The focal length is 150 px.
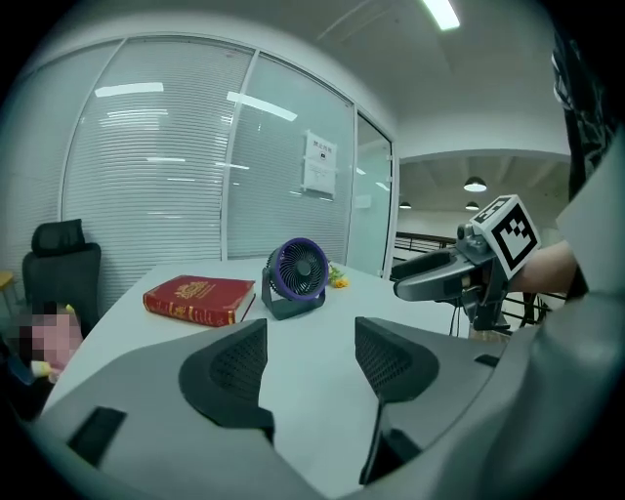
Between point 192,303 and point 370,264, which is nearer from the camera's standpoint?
point 192,303

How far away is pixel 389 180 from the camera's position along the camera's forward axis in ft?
6.372

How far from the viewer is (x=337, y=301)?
0.448m

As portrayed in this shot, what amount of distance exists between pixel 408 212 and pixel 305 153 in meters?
3.927

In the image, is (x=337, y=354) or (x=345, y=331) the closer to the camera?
(x=337, y=354)

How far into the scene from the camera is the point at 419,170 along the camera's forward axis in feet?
10.469

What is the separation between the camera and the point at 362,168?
1525mm

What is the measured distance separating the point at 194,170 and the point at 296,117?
2.758 feet

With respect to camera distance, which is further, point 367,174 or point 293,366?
point 367,174

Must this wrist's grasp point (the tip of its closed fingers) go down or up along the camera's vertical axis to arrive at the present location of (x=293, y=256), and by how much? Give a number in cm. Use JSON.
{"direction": "up", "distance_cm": 3.7}

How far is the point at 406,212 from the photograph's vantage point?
148.79 inches

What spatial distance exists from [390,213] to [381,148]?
3.112 feet

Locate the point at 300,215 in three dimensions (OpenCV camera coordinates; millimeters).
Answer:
(-97, -262, 1101)

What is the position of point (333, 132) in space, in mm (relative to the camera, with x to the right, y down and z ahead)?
(189, -1089, 1147)

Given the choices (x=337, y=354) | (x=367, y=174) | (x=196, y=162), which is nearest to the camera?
(x=337, y=354)

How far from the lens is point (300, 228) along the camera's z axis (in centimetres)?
111.9

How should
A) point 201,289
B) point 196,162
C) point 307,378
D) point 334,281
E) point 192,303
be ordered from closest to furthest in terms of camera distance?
point 307,378
point 192,303
point 201,289
point 334,281
point 196,162

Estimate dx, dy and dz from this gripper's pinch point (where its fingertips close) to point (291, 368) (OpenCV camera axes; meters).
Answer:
(-0.043, 0.143, 0.093)

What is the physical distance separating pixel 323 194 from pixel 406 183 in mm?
3695

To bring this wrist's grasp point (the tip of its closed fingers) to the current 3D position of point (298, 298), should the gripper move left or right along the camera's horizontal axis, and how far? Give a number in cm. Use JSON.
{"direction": "left", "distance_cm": 4.1}

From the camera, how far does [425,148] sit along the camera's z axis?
1.638 meters

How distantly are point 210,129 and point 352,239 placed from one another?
147.1cm

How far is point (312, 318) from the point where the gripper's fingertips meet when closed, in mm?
271

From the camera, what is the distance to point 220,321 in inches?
10.42

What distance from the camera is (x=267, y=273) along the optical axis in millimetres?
337

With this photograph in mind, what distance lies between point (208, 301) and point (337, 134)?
1575mm

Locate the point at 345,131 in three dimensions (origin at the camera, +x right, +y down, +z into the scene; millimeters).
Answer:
(322, -1189, 1228)
